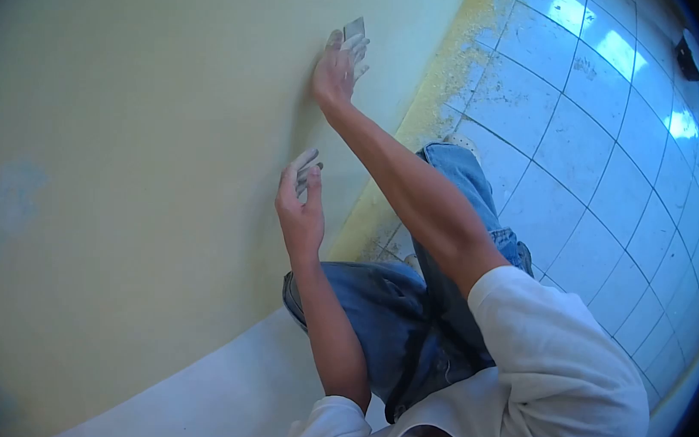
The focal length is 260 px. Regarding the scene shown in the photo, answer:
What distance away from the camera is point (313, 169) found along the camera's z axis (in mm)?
387

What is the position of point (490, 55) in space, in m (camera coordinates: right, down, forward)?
(0.530, -0.591, 0.725)

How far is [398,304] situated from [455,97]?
743mm

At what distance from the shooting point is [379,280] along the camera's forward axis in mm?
500

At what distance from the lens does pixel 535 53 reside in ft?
2.087

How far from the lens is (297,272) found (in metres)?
0.381

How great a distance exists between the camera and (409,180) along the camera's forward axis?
0.305 m

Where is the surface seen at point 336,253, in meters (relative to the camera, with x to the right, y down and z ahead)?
(-0.054, 0.150, 1.136)

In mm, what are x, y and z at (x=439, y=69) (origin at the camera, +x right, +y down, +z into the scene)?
(341, -546, 820)

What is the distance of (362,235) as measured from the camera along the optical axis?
1.070 metres

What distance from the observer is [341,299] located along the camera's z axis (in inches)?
17.62

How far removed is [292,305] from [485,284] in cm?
33.4

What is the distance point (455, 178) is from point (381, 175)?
11.2 cm

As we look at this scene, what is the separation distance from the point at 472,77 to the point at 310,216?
82.2 cm

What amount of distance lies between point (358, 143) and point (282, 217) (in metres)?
0.152

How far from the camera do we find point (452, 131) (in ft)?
2.803

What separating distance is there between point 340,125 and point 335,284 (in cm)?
26.9

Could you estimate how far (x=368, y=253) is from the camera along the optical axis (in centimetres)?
107.4
